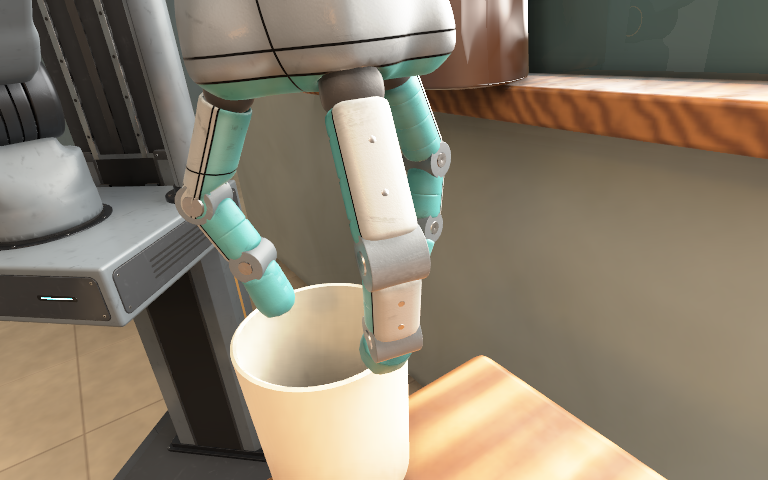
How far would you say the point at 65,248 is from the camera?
21.90 inches

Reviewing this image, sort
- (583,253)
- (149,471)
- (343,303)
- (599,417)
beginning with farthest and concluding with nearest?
1. (149,471)
2. (599,417)
3. (583,253)
4. (343,303)

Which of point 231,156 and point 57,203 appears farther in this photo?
point 57,203

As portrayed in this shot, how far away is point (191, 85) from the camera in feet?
13.761

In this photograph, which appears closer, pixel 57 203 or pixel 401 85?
pixel 401 85

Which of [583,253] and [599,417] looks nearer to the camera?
[583,253]

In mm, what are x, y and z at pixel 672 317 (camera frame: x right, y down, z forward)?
(479, 129, 750)

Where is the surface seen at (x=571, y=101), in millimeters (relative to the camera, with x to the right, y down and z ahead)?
(261, -193, 629)

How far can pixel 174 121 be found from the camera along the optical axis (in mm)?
643

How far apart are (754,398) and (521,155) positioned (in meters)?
0.546

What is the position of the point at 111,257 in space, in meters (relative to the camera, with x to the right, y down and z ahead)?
(-0.314, 0.020, 0.521)

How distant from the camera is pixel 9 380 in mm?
1783

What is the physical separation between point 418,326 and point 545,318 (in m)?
0.921

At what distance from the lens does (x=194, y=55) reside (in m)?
0.127

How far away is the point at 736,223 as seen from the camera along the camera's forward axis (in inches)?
24.88

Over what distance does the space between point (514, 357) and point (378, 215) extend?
1.086 meters

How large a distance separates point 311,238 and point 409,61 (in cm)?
191.6

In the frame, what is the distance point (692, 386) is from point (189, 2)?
90.7 centimetres

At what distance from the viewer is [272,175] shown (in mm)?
2206

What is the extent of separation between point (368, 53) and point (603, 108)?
22.46 inches

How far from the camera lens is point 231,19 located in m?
0.122

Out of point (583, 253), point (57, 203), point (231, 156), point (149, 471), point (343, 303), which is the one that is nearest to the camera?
point (231, 156)

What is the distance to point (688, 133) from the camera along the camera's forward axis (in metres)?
0.521
